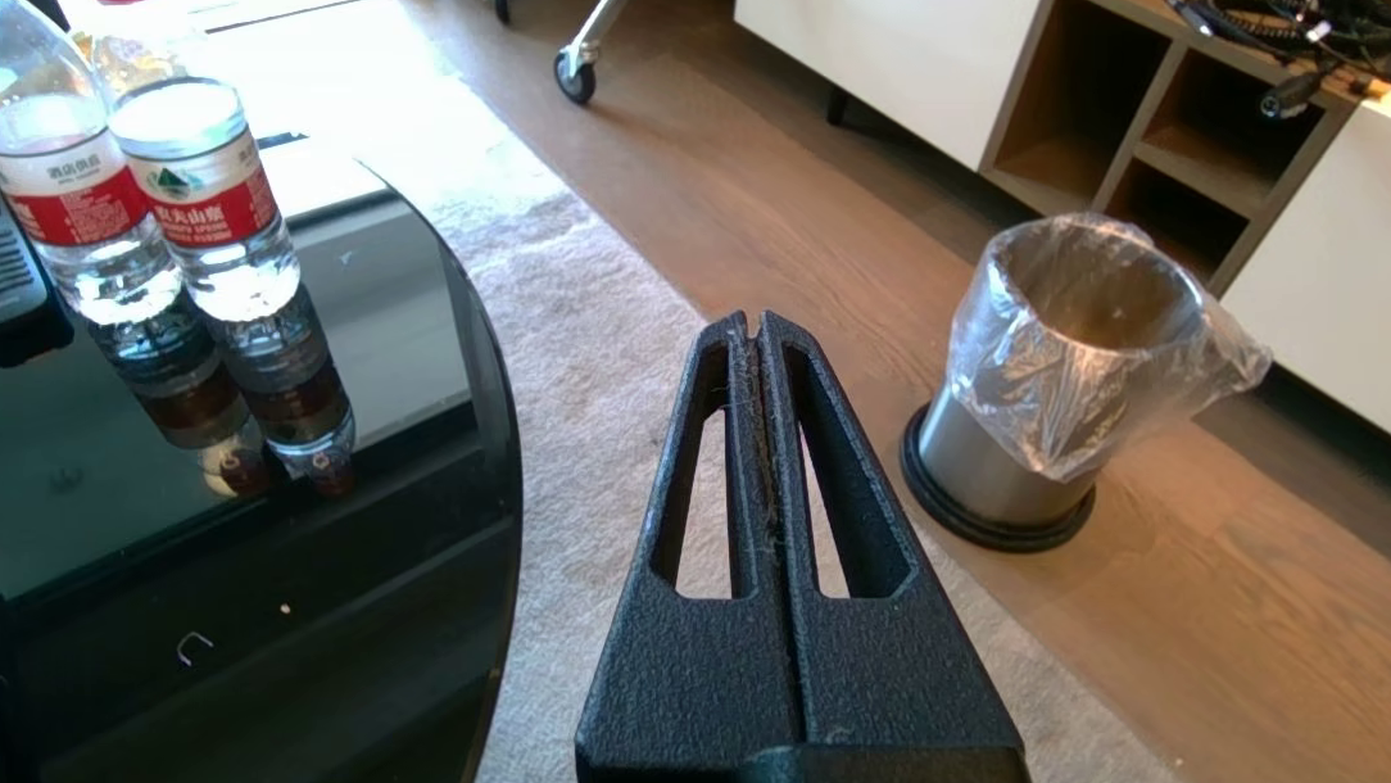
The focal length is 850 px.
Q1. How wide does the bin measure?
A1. About 20.4 cm

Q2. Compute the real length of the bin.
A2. About 36.6 cm

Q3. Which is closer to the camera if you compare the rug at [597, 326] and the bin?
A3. The bin

